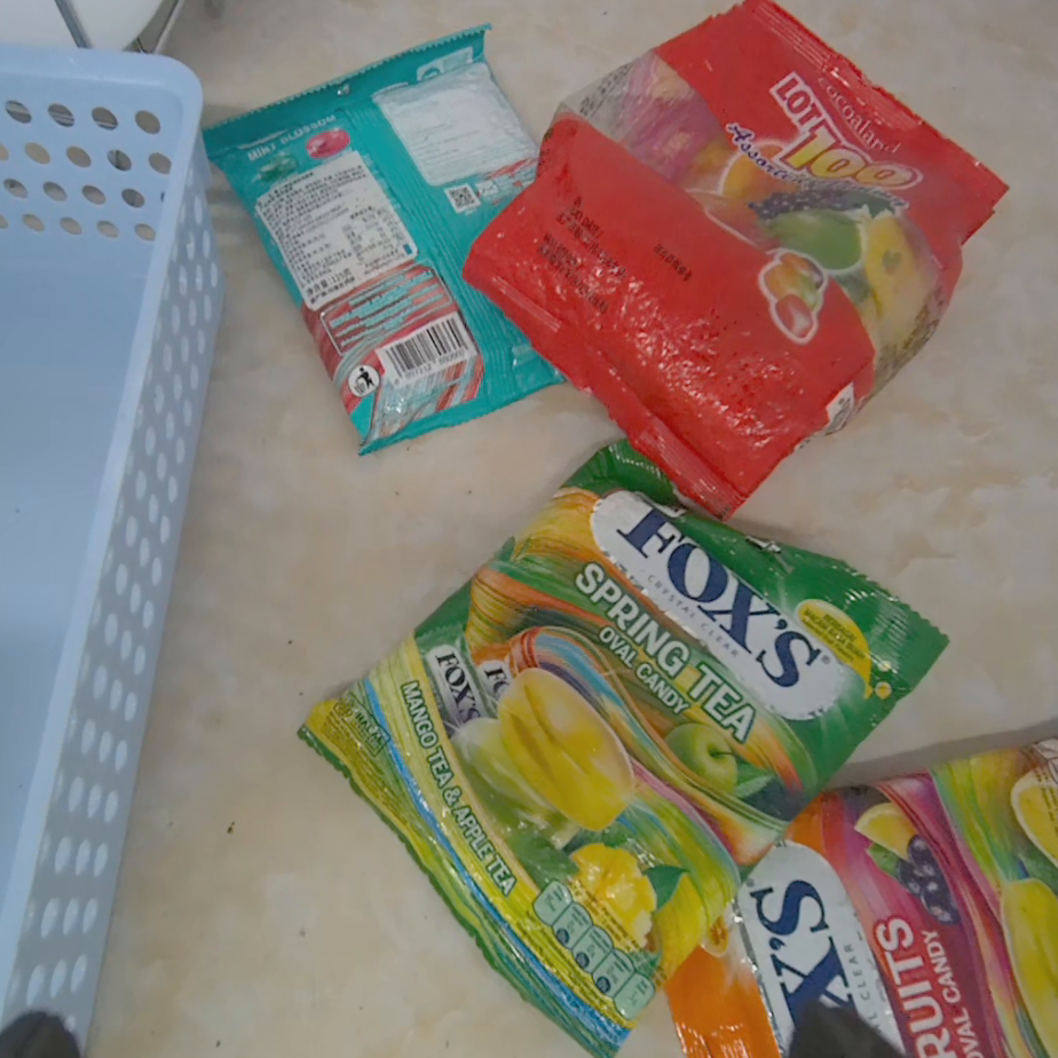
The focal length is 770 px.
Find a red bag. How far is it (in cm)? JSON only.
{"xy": [724, 261], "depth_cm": 25.2}
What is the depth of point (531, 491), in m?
0.293
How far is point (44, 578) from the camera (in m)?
0.270
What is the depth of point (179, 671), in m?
0.266
